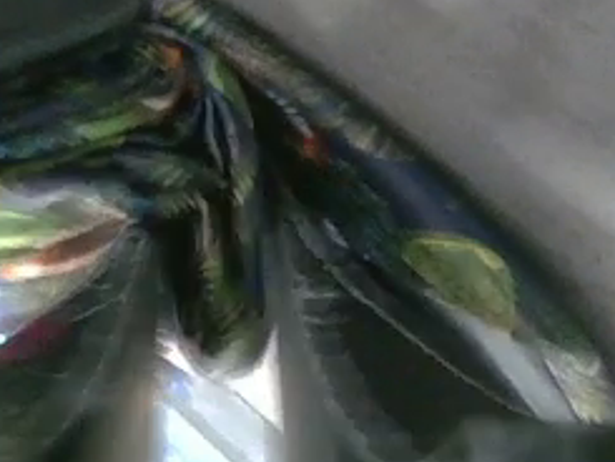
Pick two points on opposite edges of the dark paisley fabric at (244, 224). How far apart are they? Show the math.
Physical span ≈ 4.7 cm
Endpoints: (223, 369), (271, 44)
Span in pixels = sqrt((271 - 223)^2 + (369 - 44)^2) = 329 px
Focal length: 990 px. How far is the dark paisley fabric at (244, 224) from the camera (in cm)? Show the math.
Distance from the camera = focal length * physical span / span in pixels = 990 * 4.7 / 329 = 14.1 cm
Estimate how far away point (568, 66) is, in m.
0.10
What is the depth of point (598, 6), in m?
0.09
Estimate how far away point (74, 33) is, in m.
0.13
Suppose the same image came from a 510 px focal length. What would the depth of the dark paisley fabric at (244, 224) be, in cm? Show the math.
Distance from the camera = focal length * physical span / span in pixels = 510 * 4.7 / 329 = 7.3 cm
